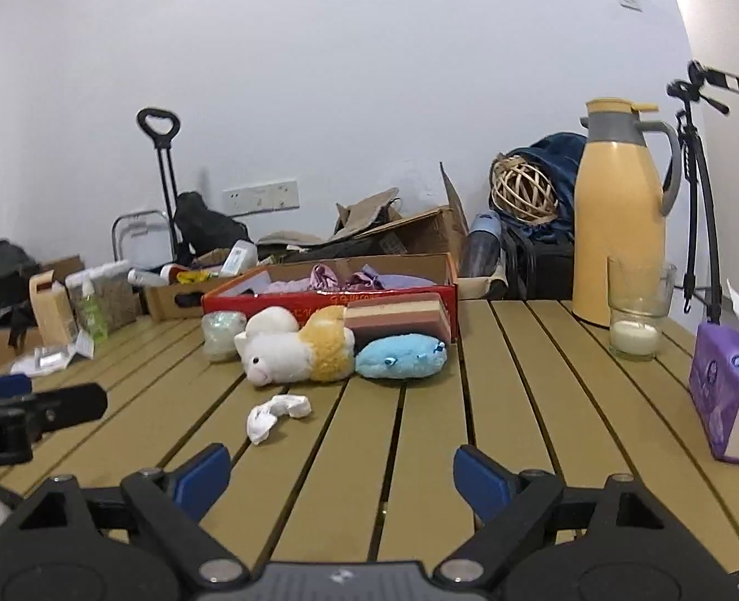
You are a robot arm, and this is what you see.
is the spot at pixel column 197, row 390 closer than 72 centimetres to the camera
Yes

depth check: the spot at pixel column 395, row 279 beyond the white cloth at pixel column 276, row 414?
Yes

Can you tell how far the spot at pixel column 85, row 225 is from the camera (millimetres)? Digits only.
1342

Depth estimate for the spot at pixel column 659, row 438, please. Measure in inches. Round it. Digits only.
10

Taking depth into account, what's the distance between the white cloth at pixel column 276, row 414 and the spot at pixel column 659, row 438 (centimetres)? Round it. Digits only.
32

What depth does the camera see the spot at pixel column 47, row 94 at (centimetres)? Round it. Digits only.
120

